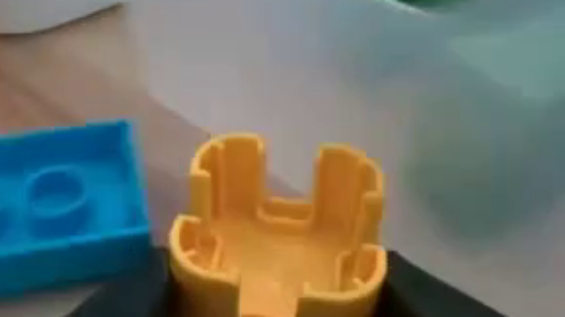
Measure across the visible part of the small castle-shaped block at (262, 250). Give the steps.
True size ≈ 3.2 cm
Edges: (170, 239), (387, 266)
Apparent size = √((387 - 170)² + (266 - 239)²) = 219 px
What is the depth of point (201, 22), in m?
0.13
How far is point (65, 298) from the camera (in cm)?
11.0
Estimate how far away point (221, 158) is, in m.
0.11
